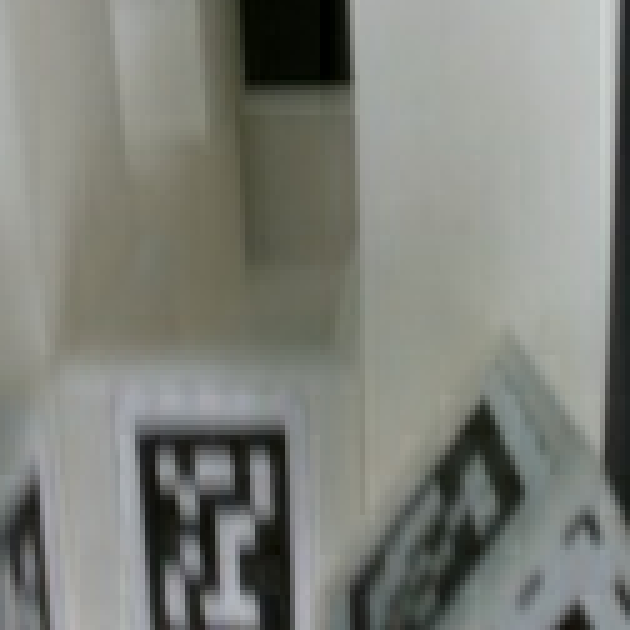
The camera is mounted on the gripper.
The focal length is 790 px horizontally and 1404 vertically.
(1) How far apart, point to point, are the surface at [347, 612] and the surface at [167, 402]?
(1) 67 mm
(2) 14 mm
(3) 31 mm
Solution: 3
(2) The surface at [207, 137] vs the surface at [347, 612], which is nearer the lens?
(1) the surface at [347, 612]
(2) the surface at [207, 137]
Solution: 1
(3) Could you estimate how far the surface at [247, 417] is from the camera?
(1) 102 mm
(2) 170 mm
Solution: 1
(4) Please report the distance between the lens and the surface at [597, 407].
(1) 91 mm
(2) 42 mm
(3) 19 mm
(4) 197 mm
Solution: 1
(5) Report the point-to-point distance between the surface at [567, 557] and the surface at [522, 492]. [millimetres]
Solution: 8 mm.
(6) How far off is the surface at [207, 137] from the surface at [247, 417]?
(1) 67 mm
(2) 20 mm
(3) 121 mm
(4) 37 mm
Solution: 1
(7) Which would the camera see as farther away: the surface at [167, 402] or the surface at [567, 557]?
(1) the surface at [567, 557]
(2) the surface at [167, 402]
Solution: 2
